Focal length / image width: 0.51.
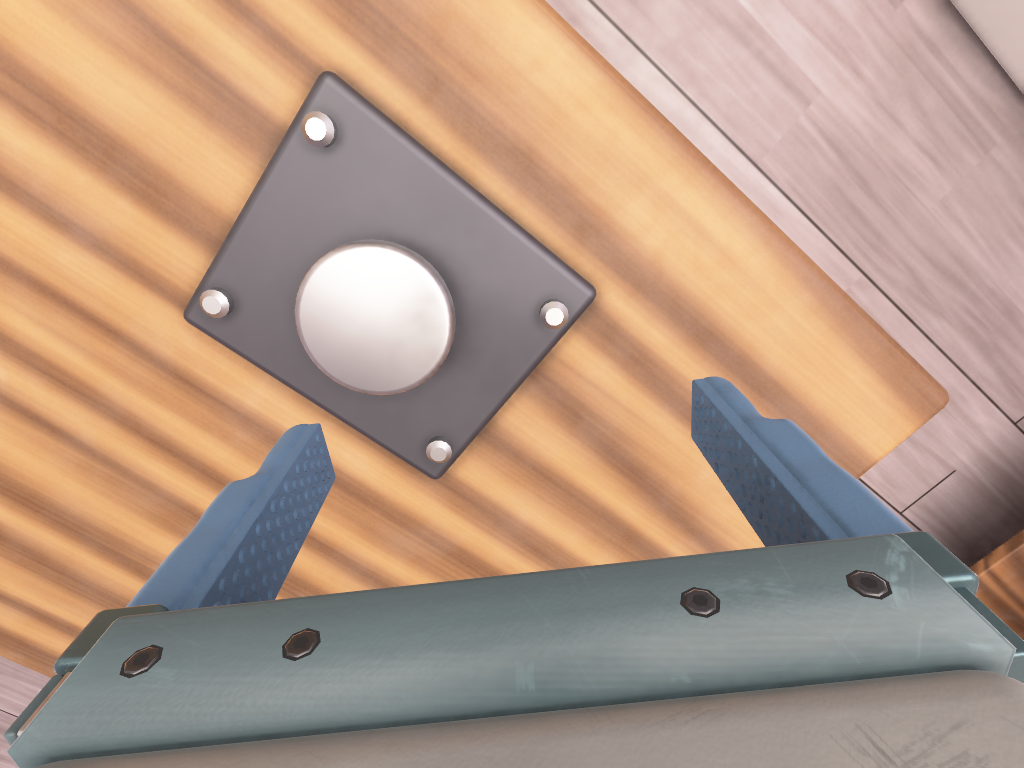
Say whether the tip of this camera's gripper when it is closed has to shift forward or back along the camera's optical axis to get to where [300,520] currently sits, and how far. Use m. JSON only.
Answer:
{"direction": "back", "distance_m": 0.024}

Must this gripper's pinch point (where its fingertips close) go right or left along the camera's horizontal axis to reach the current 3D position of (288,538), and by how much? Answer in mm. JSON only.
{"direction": "left", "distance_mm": 54}

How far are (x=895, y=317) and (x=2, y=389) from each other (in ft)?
4.616

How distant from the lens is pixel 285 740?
5.7cm

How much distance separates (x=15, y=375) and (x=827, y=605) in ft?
1.415

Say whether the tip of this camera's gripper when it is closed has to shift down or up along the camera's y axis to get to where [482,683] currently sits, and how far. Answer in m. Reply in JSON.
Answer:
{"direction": "down", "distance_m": 0.020}

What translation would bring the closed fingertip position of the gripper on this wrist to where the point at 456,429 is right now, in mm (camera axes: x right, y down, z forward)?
(-33, 14, 168)

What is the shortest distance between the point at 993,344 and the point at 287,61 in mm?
1480

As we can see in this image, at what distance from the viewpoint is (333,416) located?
34.0cm

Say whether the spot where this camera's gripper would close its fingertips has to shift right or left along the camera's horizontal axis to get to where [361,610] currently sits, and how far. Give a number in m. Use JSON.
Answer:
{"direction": "left", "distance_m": 0.019}

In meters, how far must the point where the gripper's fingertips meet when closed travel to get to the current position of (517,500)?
0.213

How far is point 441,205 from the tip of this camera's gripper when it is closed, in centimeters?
16.2

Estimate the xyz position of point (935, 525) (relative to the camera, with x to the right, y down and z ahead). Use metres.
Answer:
(1.075, 0.359, 1.361)

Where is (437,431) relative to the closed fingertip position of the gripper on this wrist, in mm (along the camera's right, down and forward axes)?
(-45, 15, 168)

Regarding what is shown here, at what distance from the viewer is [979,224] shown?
107.6 cm

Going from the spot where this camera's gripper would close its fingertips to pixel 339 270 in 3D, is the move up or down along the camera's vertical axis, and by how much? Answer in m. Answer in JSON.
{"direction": "up", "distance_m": 0.068}

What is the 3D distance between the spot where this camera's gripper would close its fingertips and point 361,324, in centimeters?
13.6

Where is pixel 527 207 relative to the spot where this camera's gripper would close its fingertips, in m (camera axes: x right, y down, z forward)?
(0.010, -0.110, 0.129)

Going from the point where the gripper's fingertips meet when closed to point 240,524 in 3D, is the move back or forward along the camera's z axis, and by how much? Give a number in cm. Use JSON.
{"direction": "back", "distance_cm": 4.7}

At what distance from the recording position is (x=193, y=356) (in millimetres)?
324
